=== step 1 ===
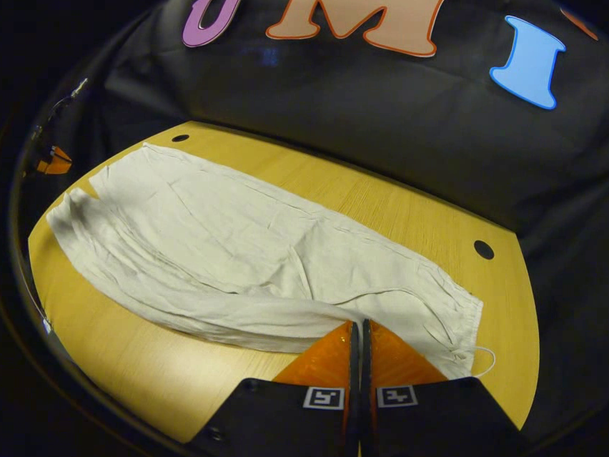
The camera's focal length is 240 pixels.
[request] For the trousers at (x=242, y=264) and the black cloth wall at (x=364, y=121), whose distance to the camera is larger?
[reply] black cloth wall
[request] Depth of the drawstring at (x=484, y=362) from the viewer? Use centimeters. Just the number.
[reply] 18.0
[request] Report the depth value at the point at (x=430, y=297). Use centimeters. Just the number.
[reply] 26.0
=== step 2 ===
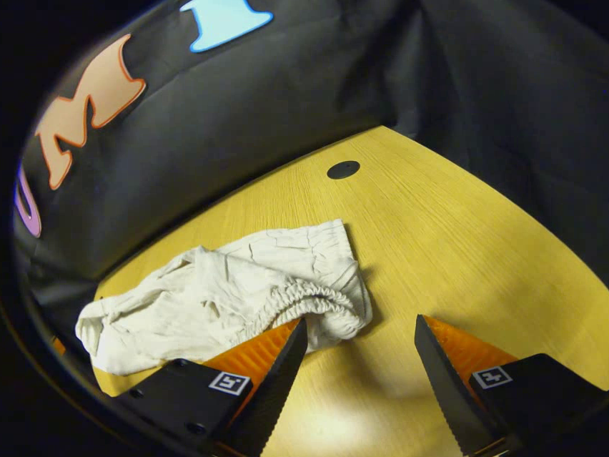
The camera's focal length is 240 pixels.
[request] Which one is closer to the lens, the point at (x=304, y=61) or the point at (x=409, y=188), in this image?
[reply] point at (x=409, y=188)
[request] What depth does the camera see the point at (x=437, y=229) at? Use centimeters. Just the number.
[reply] 18.5
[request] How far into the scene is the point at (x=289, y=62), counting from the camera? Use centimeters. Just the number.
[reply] 30.4
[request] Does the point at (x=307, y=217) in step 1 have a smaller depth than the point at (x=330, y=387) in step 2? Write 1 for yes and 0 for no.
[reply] 0
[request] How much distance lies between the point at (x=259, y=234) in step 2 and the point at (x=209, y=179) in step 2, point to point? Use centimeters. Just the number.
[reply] 23.9
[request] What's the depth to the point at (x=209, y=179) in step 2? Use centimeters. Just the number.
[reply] 42.9
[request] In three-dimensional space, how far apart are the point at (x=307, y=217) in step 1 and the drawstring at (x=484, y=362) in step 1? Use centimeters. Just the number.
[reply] 36.1
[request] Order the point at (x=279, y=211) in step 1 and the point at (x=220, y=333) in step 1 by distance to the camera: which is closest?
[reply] point at (x=220, y=333) in step 1
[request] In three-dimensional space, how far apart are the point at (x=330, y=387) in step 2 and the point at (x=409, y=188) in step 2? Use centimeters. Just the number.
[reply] 24.4
